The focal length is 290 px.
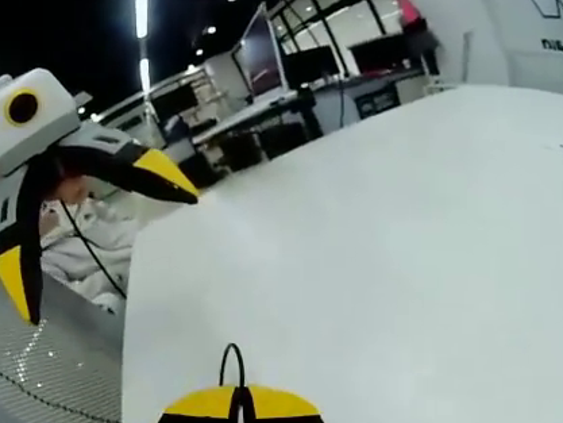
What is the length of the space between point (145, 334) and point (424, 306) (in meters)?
0.22

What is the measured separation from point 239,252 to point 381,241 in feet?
0.46

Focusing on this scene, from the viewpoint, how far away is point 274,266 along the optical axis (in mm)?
243

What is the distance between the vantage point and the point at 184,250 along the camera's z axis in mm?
335

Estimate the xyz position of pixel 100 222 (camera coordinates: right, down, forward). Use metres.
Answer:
(-0.606, 0.024, 0.829)

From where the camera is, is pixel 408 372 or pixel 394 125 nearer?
pixel 408 372

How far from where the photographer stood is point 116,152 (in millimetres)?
158

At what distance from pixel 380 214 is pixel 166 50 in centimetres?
436.0

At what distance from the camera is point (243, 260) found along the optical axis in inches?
10.66

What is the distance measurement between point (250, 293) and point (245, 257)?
5.8 centimetres

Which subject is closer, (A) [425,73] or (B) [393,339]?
(B) [393,339]

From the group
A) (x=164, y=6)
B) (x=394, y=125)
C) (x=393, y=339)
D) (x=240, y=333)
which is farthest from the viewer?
(x=164, y=6)

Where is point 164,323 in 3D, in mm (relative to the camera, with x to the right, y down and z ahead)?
(-100, 96, 217)

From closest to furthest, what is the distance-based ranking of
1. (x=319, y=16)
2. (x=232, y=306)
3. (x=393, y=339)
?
1. (x=393, y=339)
2. (x=232, y=306)
3. (x=319, y=16)

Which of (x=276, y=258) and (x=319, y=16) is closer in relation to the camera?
(x=276, y=258)

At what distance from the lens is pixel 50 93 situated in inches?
5.56

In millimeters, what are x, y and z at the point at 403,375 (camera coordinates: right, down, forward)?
(65, 80, 120)

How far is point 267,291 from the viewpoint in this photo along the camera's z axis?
21.8 centimetres

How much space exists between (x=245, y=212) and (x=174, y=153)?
3.02 metres

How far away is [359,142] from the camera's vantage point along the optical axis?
486 mm

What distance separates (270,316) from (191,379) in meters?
0.07

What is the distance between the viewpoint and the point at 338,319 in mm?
170

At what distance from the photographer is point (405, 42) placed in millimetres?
1927
